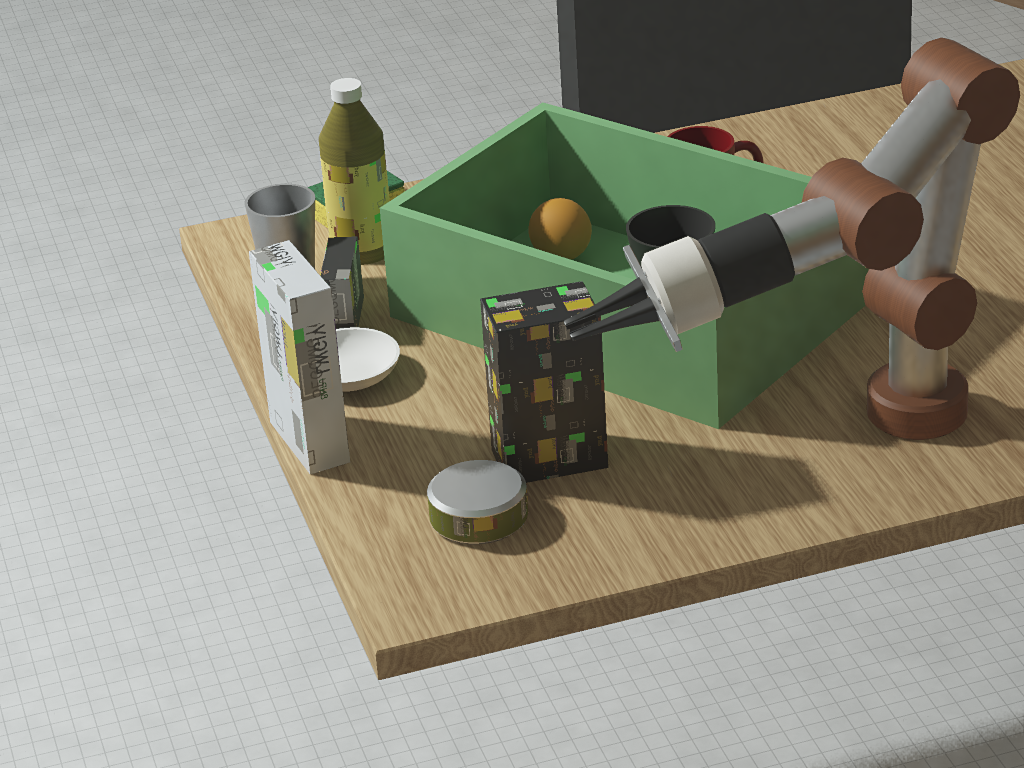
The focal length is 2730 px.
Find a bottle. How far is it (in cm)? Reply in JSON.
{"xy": [354, 170], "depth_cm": 268.0}
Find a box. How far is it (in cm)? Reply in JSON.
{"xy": [544, 383], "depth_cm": 233.8}
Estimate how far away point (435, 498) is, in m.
2.31
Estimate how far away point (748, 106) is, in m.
4.14
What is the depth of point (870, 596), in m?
3.50
